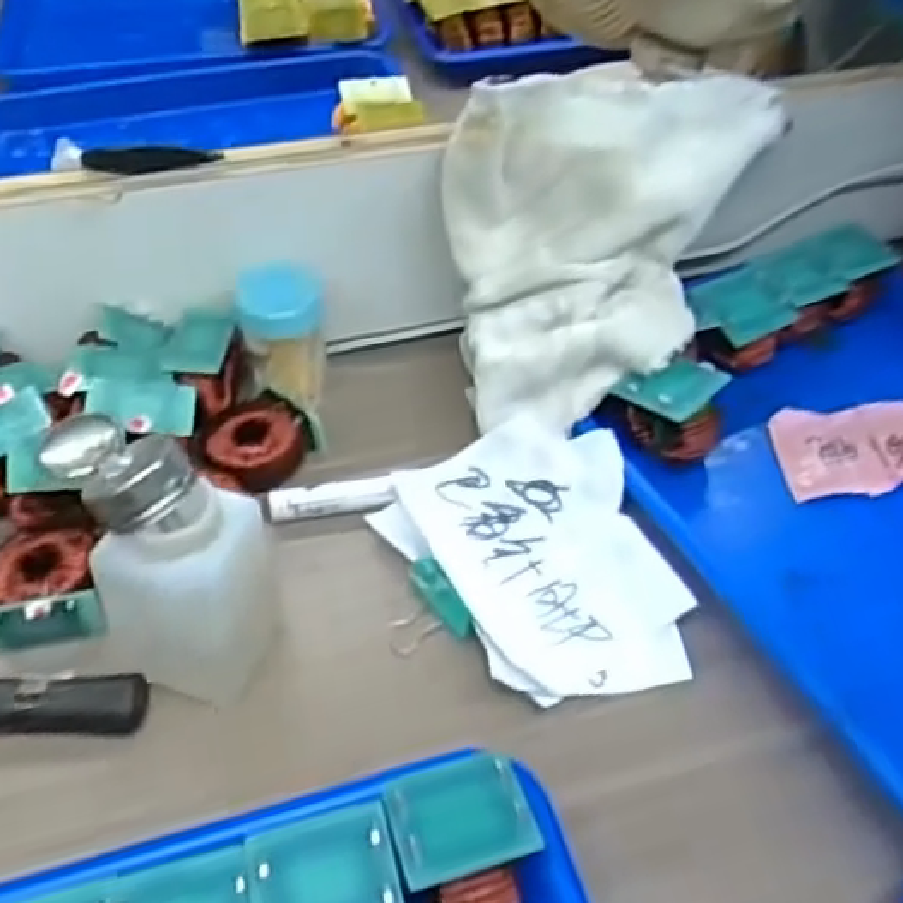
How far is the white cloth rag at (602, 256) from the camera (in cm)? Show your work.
Endpoints: (566, 73), (563, 432)
Physical span ≈ 20.1 cm
Span in the image = √((566 − 563)² + (432 − 73)²) = 359 px
Focal length ≈ 1050 px
Depth = focal length × physical span ÷ span in the image = 1050 × 20.1 ÷ 359 = 58.8 cm
